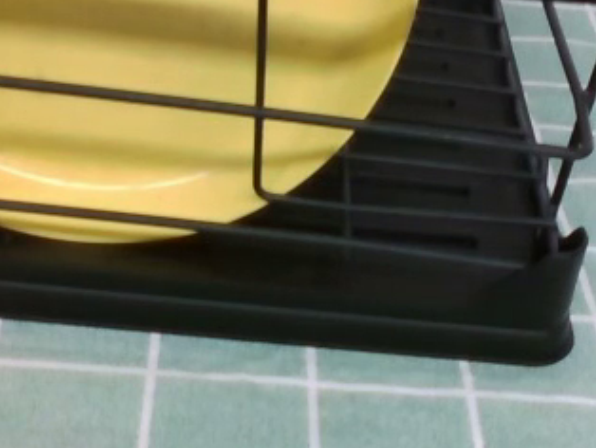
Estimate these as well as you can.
i need the depth for the spot at (382,52)
Tell me briefly.
Close to 0.333 m.

So how far away from us is the spot at (86,378) in this picture? Tell me briefly.
I'd say 0.316 m.

What's the camera depth reading for the spot at (562,135)? Tell me briefly.
I'd estimate 0.434 m.

So how far is the spot at (562,135) from the spot at (4,194)? Tell me briefly.
About 0.208 m apart.

Please compute the straight-line distance between the spot at (86,378) and the spot at (118,416). Tell me briefly.
The distance is about 0.017 m.

How much distance separates the camera from the spot at (281,342)? Tell me briefly.
It's roughly 0.336 m from the lens.

Tell me the distance from the viewpoint to the spot at (118,416). Tell me briefly.
The camera is 0.307 m from the spot at (118,416).

Depth of the spot at (447,253) from the viewer? Tell me briefly.
The camera is 0.344 m from the spot at (447,253).

